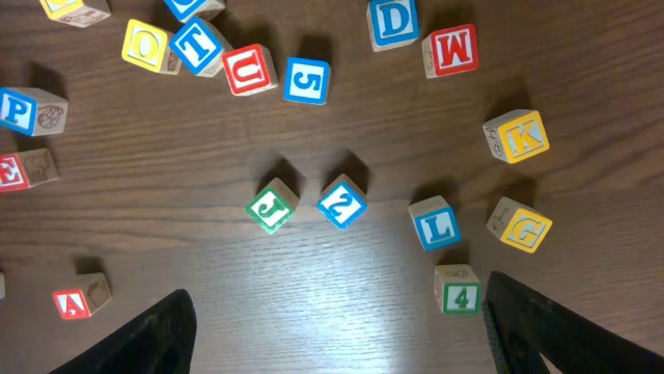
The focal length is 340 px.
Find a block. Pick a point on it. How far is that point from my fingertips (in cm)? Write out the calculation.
Where the fingertips would meet: pixel (328, 309), depth ≈ 9.5 cm
Block: pixel (515, 133), depth ≈ 24.2 cm
Forward = object depth − fingertip depth = 24.2 − 9.5 = 14.7 cm
Right of the fingertips ≈ 13.5 cm
Down from the fingertips ≈ -7.2 cm
Total distance = √(forward² + right² + down²) = √(14.7² + 13.5² + (-7.2)²) = 21.2 cm
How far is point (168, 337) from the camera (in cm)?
8.2
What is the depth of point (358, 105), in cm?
27.4
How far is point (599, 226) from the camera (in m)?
0.287
